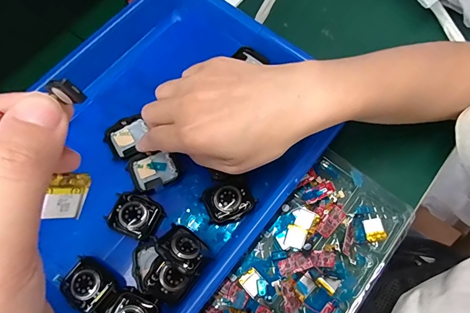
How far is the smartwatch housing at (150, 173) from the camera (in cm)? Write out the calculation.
Endpoints: (132, 179), (175, 161)
Real size ≈ 4.3 cm
Size in pixels = √((175 - 132)² + (179 - 161)²) = 47 px
Focal length ≈ 330 px
Distance = focal length · real size / size in pixels = 330 · 4.3 / 47 = 30.2 cm
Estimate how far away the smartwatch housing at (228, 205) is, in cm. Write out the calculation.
Endpoints: (207, 215), (248, 188)
Real size ≈ 4.4 cm
Size in pixels = √((248 - 207)² + (215 - 188)²) = 49 px
Distance = focal length · real size / size in pixels = 330 · 4.4 / 49 = 29.6 cm
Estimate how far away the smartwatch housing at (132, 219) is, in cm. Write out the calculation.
Endpoints: (114, 204), (157, 228)
Real size ≈ 4.4 cm
Size in pixels = √((157 - 114)² + (228 - 204)²) = 49 px
Distance = focal length · real size / size in pixels = 330 · 4.4 / 49 = 29.6 cm
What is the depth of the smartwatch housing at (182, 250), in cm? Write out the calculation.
Endpoints: (165, 232), (204, 266)
Real size ≈ 4.3 cm
Size in pixels = √((204 - 165)² + (266 - 232)²) = 52 px
Distance = focal length · real size / size in pixels = 330 · 4.3 / 52 = 27.3 cm
